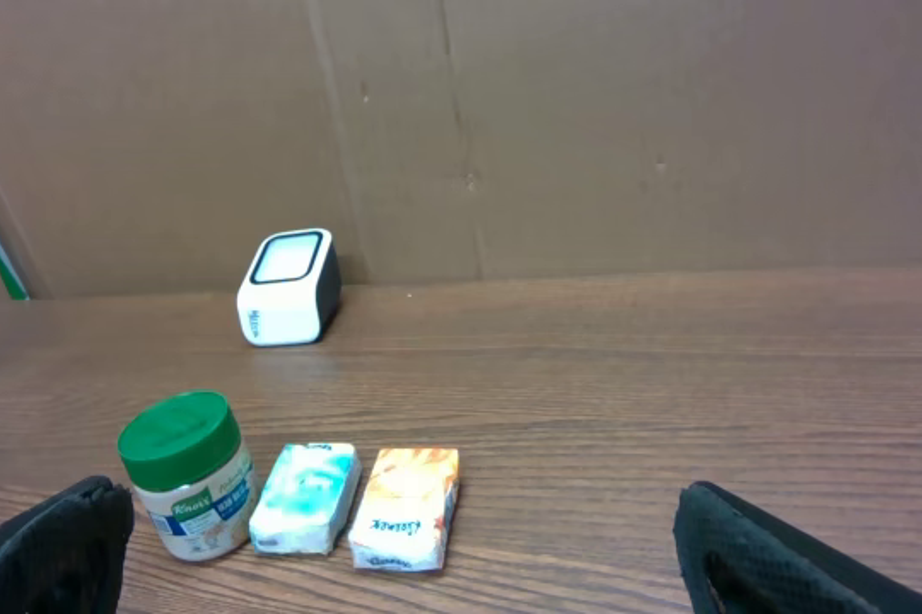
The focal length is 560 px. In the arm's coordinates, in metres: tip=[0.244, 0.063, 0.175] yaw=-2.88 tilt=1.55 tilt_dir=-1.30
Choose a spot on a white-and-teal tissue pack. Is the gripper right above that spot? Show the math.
White-and-teal tissue pack: at (299, 519)
Where the gripper would land: below the picture
Error right in the picture ≈ -0.099 m
Error up in the picture ≈ 0.165 m
Picture right, in the arm's axes = (cos(yaw), sin(yaw)) = (cos(-2.88), sin(-2.88)) = (-0.966, -0.259)
Picture up, in the arm's axes = (-sin(yaw), cos(yaw)) = (0.259, -0.966)
Move = error right · picture right + error up · picture up = -0.099 · (-0.966, -0.259) + 0.165 · (0.259, -0.966) = (0.138, -0.134) m
New position = tip + move = (0.244, 0.063) + (0.138, -0.134) = (0.382, -0.071) m
Length of the move = √(0.138² + (-0.134)²) = 0.192 m
Lined up (within 0.02 m)? 0.192 ≥ 0.02, so no
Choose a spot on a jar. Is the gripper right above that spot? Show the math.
Jar: at (185, 454)
Where the gripper would land: below the picture
Error right in the picture ≈ -0.151 m
Error up in the picture ≈ 0.168 m
Picture right, in the arm's axes = (cos(yaw), sin(yaw)) = (cos(-2.88), sin(-2.88)) = (-0.966, -0.259)
Picture up, in the arm's axes = (-sin(yaw), cos(yaw)) = (0.259, -0.966)
Move = error right · picture right + error up · picture up = -0.151 · (-0.966, -0.259) + 0.168 · (0.259, -0.966) = (0.189, -0.123) m
New position = tip + move = (0.244, 0.063) + (0.189, -0.123) = (0.433, -0.060) m
Length of the move = √(0.189² + (-0.123)²) = 0.225 m
Lined up (within 0.02 m)? 0.225 ≥ 0.02, so no
